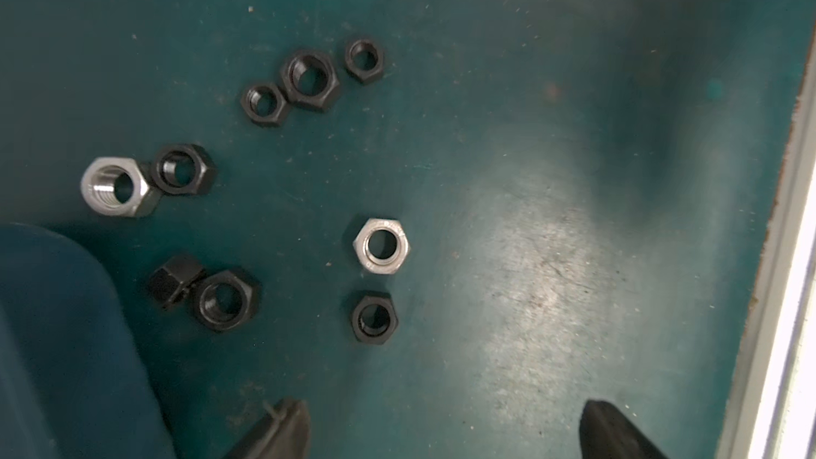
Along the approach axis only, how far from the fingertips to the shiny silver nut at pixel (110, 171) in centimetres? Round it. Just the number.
8
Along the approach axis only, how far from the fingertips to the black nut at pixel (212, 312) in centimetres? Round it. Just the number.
6
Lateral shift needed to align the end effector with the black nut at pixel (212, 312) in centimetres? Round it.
left 10
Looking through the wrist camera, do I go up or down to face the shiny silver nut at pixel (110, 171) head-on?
up
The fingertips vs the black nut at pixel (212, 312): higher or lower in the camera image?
lower
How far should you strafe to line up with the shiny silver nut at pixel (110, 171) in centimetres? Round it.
left 14
